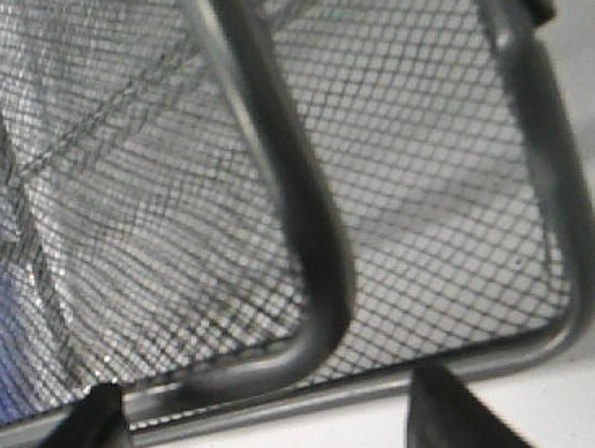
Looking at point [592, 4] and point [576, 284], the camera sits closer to point [576, 284].
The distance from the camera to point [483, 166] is 20.4 centimetres.
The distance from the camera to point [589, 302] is 13.4 centimetres.
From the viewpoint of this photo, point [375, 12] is 21.8 centimetres away.
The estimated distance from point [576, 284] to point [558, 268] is 0.5 centimetres.
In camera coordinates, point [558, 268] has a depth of 13.7 centimetres.
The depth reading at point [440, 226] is 21.3 centimetres.
